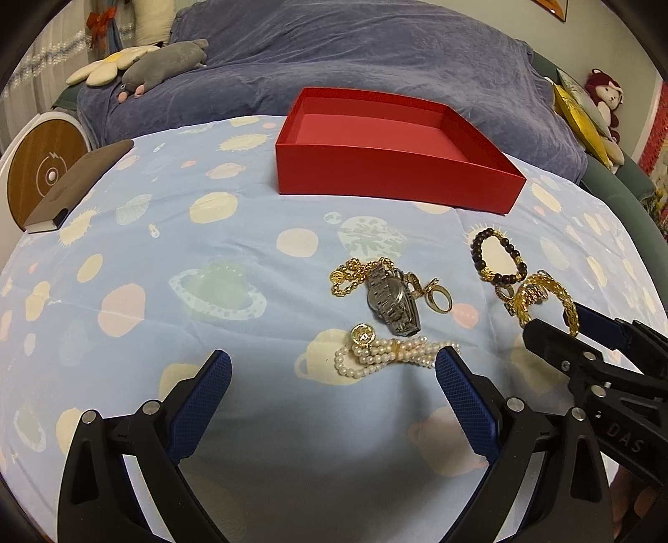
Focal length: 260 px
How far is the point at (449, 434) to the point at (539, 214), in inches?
My estimate is 11.9 inches.
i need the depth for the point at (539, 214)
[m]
That's 0.253 metres.
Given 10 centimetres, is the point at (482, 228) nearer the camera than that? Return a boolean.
false
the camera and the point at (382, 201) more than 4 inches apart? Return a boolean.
true
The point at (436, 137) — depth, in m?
Maybe 0.341 metres.
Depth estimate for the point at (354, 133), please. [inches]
12.4 inches, roughly.
